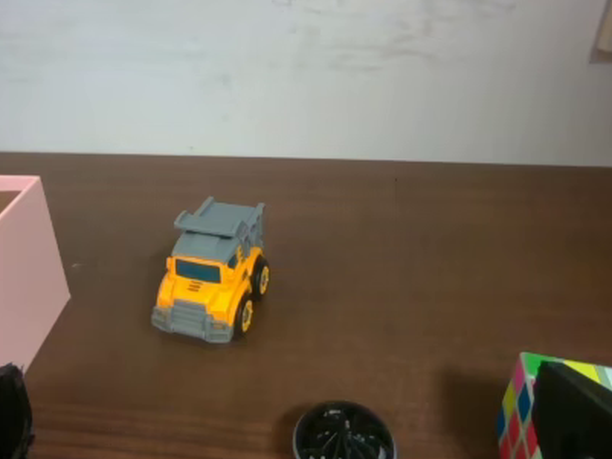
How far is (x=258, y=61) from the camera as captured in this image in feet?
1.874

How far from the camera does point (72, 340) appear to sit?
0.333 m

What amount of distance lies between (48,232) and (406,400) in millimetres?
262

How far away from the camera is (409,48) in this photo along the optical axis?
57.1 cm

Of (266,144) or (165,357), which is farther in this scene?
(266,144)

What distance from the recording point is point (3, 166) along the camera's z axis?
562 millimetres

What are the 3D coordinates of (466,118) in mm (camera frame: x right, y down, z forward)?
(194, -136, 614)

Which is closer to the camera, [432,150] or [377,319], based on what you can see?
[377,319]

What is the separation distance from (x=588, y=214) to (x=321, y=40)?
34.1 cm

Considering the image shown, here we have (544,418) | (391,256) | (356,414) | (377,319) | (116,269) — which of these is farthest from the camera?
(391,256)

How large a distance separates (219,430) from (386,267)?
20.6 centimetres

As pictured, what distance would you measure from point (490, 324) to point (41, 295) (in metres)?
0.320

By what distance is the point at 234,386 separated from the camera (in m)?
0.311

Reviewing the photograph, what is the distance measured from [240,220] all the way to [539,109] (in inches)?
17.26

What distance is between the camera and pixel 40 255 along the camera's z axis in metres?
0.321

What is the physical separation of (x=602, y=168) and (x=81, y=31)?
2.137 feet

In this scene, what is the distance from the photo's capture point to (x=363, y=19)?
1.814 ft

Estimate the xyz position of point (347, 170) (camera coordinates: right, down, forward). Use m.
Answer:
(0.048, -0.072, 0.600)

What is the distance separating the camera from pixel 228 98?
590 mm

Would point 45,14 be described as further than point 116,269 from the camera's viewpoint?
Yes

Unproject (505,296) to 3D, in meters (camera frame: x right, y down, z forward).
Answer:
(0.157, 0.053, 0.405)

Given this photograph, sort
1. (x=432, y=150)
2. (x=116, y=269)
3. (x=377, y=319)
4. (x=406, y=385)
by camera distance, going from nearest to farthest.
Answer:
(x=406, y=385) < (x=377, y=319) < (x=116, y=269) < (x=432, y=150)

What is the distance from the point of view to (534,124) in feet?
2.040
